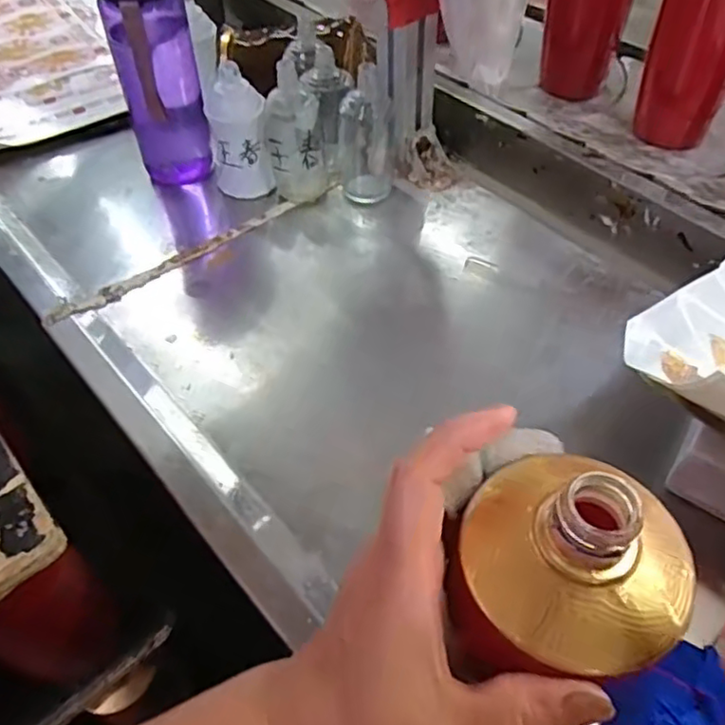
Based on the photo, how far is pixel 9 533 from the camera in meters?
0.331

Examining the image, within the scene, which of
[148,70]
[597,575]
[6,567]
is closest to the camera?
[597,575]

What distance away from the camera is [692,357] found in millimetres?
414

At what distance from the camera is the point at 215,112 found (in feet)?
1.900

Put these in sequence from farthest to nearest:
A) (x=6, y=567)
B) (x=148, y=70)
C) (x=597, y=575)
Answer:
(x=148, y=70) > (x=6, y=567) > (x=597, y=575)

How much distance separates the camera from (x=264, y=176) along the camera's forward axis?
62.8 cm

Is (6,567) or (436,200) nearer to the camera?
(6,567)

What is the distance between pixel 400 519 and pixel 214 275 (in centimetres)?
45.3

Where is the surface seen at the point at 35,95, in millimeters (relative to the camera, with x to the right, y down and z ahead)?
(-380, -310, 747)

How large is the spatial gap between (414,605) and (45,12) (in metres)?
0.977

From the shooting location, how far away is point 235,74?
565 millimetres

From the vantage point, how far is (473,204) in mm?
628

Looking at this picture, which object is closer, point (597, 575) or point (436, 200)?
point (597, 575)

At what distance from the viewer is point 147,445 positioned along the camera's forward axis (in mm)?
436

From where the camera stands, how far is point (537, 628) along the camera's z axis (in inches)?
7.89

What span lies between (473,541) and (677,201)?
18.15 inches

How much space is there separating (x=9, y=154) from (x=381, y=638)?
672 mm

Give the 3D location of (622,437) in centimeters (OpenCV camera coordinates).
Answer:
(19.8, 5.8, 47.8)

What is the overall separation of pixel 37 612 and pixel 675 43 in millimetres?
685

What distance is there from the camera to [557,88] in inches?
27.00

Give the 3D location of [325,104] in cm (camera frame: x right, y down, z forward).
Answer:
(-3.5, -24.2, 60.3)

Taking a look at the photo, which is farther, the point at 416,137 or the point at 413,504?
the point at 416,137
